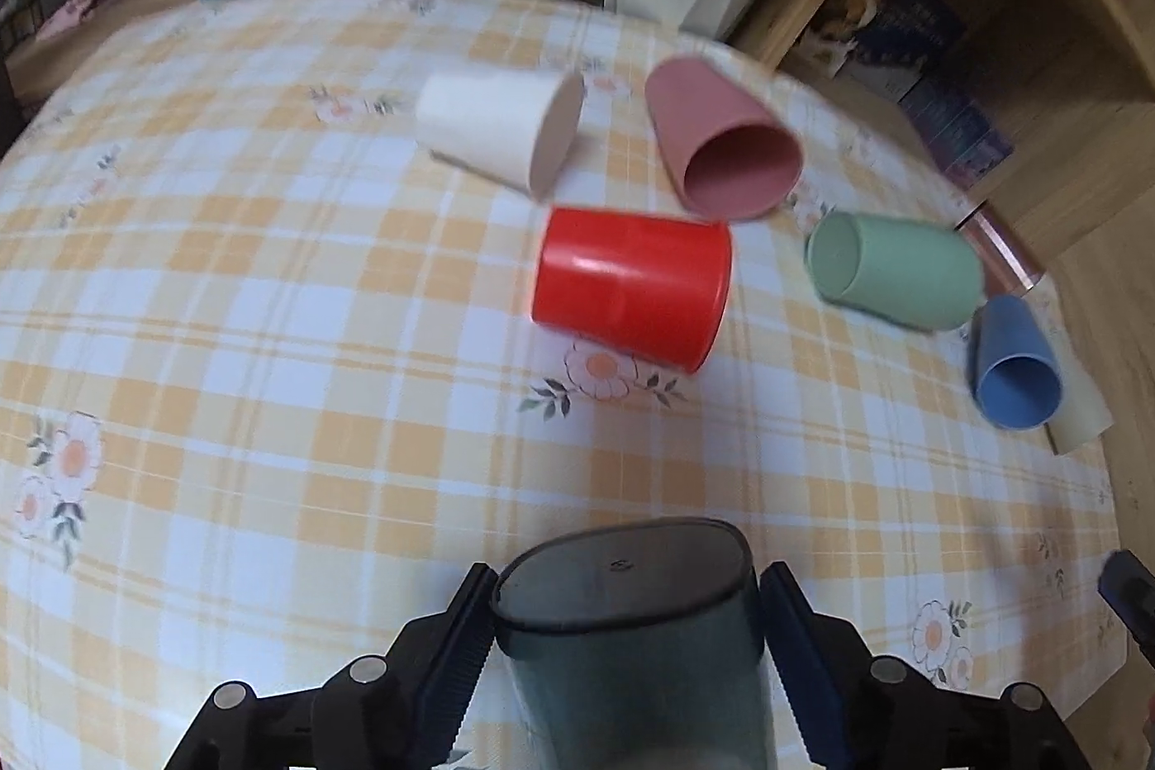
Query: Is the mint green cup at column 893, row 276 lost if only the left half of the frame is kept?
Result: yes
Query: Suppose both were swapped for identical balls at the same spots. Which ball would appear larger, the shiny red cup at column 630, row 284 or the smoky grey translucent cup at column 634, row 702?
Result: the smoky grey translucent cup
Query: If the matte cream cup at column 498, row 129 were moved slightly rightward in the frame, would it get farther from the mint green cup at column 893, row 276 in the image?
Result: no
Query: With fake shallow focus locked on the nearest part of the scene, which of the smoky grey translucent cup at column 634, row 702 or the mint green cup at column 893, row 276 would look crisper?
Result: the smoky grey translucent cup
